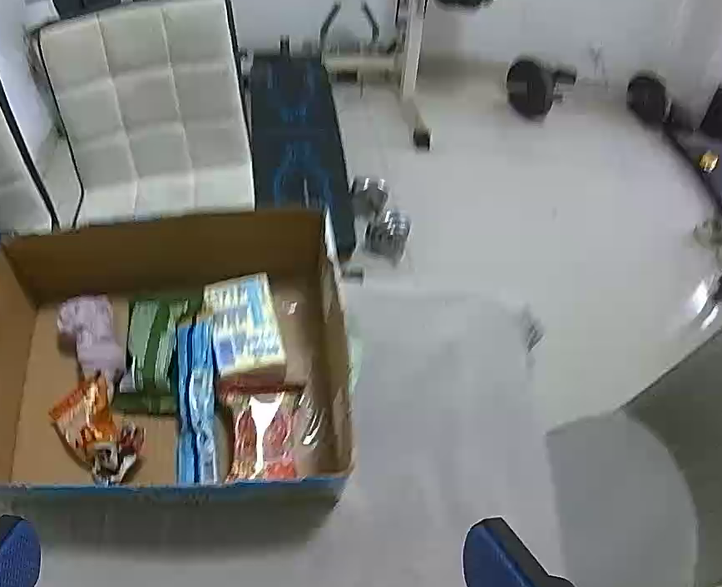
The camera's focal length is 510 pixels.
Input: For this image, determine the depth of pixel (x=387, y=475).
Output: 0.42 meters.
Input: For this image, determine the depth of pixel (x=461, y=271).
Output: 1.50 meters.
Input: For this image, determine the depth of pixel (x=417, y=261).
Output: 1.50 meters.
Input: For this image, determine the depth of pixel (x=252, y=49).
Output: 1.89 meters.
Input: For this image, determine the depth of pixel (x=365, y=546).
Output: 0.38 meters.
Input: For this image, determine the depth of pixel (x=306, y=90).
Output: 1.67 meters.
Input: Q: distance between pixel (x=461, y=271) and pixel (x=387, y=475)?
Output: 1.13 meters.
